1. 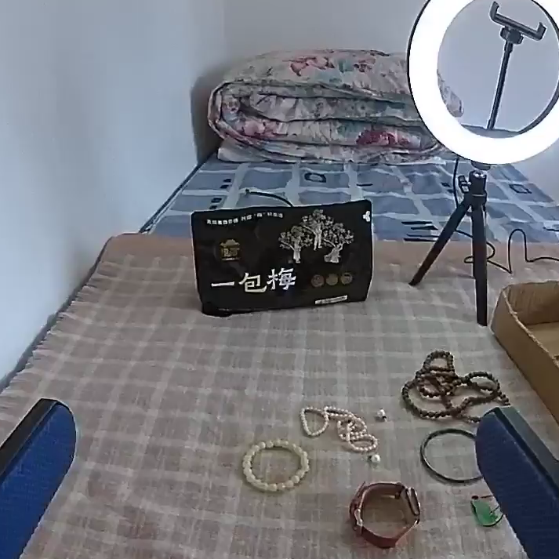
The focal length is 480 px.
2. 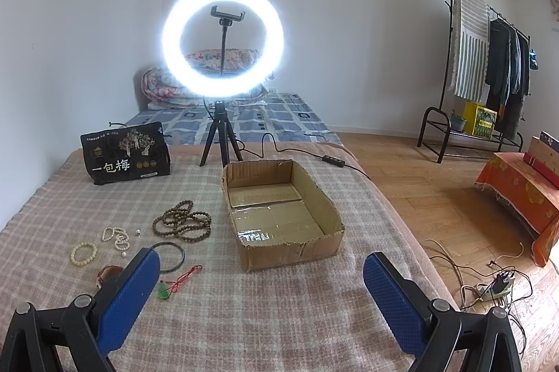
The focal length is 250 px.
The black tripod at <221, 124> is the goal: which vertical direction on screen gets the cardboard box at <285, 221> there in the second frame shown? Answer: Up.
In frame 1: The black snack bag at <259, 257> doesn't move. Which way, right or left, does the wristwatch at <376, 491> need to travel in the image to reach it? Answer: Left.
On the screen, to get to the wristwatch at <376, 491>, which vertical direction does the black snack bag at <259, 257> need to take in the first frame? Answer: Down.
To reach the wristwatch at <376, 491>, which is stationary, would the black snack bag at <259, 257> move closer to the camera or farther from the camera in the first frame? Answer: Closer.
